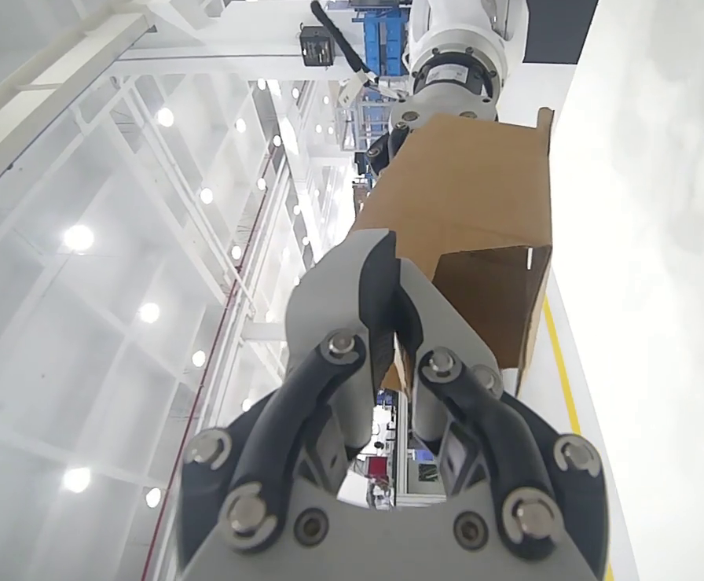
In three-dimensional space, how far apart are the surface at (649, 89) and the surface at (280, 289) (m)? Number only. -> 7.68
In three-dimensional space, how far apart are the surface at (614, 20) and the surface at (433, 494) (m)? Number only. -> 3.01
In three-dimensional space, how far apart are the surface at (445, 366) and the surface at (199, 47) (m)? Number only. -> 6.13
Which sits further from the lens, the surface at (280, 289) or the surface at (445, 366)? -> surface at (280, 289)
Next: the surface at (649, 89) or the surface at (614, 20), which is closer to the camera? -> surface at (649, 89)
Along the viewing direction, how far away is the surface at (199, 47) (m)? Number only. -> 4.87
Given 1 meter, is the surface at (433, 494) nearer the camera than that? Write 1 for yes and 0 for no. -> 0
